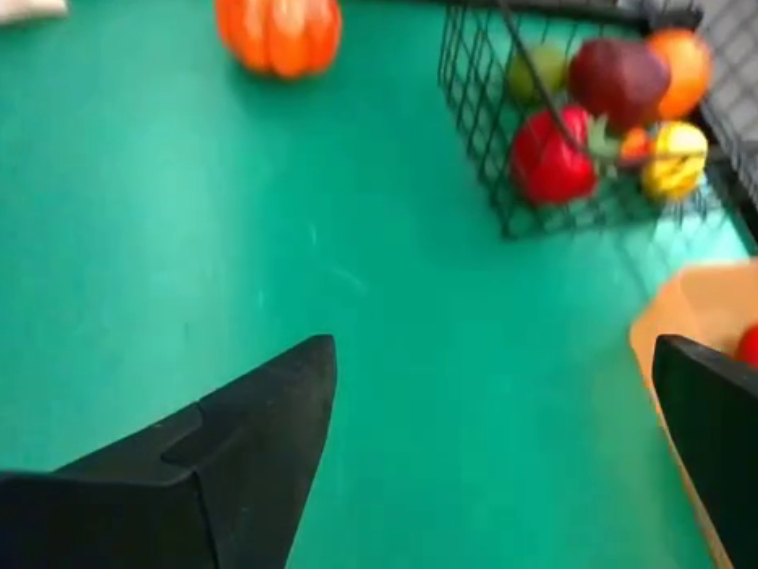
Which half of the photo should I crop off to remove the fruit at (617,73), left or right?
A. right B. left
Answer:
A
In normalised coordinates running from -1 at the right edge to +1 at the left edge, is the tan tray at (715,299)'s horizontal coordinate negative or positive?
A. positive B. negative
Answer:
B
